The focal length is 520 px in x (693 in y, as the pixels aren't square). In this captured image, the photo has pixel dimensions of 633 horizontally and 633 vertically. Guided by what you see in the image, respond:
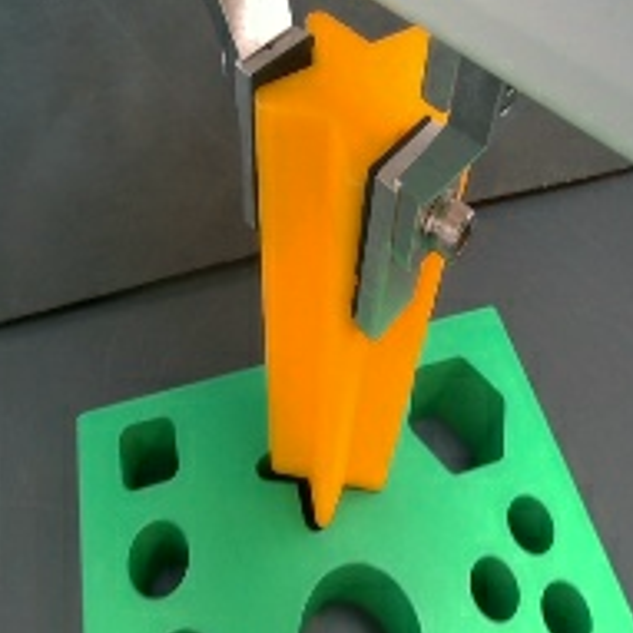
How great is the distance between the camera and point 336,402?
0.547 feet

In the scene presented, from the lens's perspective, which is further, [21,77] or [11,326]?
[11,326]

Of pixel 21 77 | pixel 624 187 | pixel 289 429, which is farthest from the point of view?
pixel 624 187

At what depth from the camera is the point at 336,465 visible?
7.48 inches

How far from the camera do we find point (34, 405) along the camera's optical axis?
301 millimetres

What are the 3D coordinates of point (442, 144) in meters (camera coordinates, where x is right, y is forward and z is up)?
(0.027, 0.114, 0.027)

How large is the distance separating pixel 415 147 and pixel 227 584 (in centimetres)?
16.4

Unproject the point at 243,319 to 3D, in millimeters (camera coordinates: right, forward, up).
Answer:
(-49, 344, -2)

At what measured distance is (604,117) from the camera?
0.236 ft

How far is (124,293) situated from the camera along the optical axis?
34.5 centimetres

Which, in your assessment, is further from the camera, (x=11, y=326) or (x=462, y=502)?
(x=11, y=326)

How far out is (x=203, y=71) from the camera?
332mm

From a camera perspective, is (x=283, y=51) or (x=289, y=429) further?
(x=289, y=429)

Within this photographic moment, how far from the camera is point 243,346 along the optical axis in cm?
33.5

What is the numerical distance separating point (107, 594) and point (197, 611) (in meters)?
0.04

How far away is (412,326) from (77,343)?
24.5cm

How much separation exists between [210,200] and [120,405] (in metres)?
0.14

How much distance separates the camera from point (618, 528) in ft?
0.98

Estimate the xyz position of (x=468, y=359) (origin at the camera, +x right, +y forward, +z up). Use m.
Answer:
(0.082, 0.283, -0.018)

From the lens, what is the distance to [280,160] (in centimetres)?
12.8

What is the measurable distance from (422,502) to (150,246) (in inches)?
8.33

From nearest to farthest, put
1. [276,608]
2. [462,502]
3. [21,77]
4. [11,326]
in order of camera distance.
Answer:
[276,608]
[462,502]
[21,77]
[11,326]

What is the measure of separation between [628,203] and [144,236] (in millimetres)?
380
